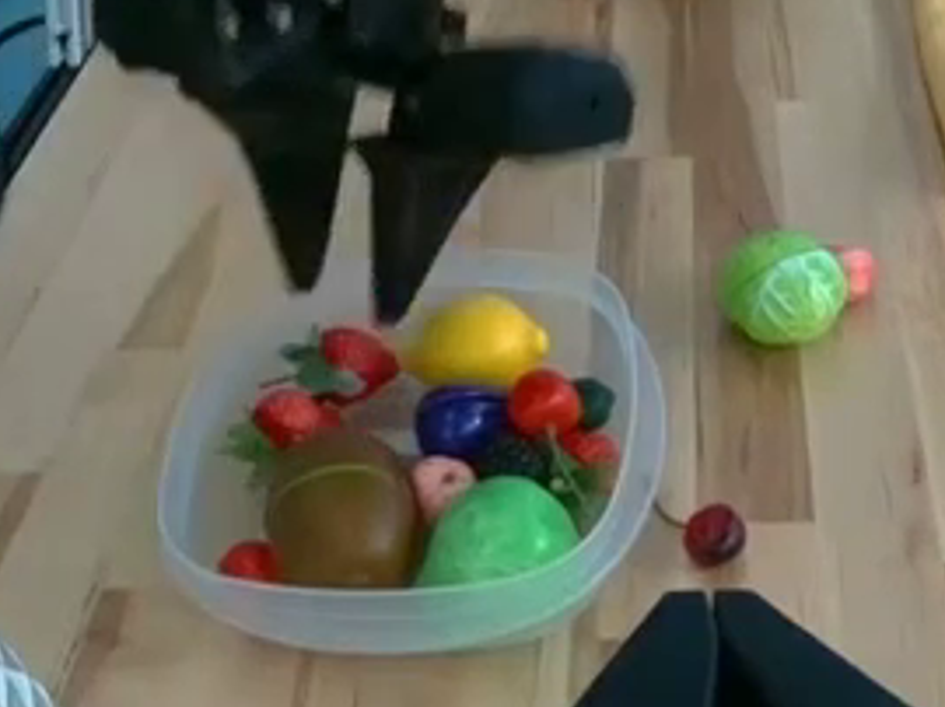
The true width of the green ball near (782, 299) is 1.9 inches.
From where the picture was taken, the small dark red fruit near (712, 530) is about 15.8 inches away.
